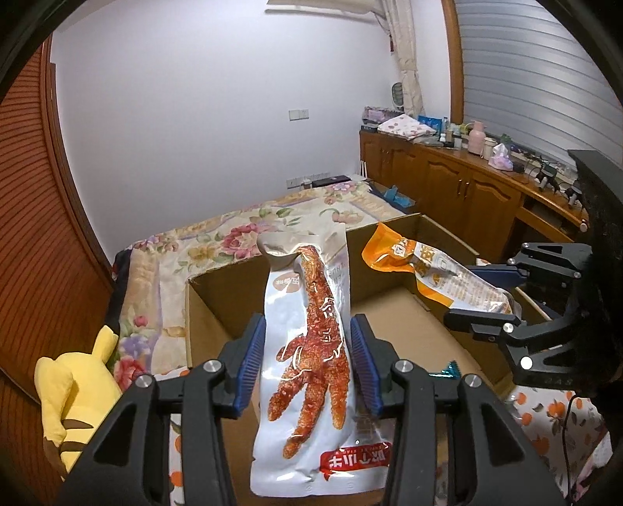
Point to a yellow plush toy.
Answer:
[74,393]

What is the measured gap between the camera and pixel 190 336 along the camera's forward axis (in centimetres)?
16.9

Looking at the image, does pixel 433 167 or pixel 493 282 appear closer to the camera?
pixel 493 282

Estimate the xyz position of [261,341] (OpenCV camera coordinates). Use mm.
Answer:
(-24, 41, 111)

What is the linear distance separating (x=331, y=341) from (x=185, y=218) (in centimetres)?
197.9

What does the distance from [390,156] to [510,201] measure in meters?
1.046

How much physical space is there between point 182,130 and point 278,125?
2.447ft

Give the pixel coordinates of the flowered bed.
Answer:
[218, 241]

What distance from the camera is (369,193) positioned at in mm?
1273

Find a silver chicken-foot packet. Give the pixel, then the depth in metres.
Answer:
[312, 350], 0.112 metres

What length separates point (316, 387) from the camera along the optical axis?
10.0 cm

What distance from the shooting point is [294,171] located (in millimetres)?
1949

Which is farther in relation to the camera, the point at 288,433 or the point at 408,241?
the point at 408,241

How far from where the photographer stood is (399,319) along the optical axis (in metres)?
0.310

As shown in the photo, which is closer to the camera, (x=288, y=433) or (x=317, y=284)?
(x=288, y=433)

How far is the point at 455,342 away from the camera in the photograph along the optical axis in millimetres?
265

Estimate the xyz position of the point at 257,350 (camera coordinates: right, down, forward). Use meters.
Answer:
(-0.023, 0.041, 0.100)

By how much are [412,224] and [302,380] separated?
0.265 metres

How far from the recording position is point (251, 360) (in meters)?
0.090

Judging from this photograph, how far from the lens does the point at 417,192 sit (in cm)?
160.0
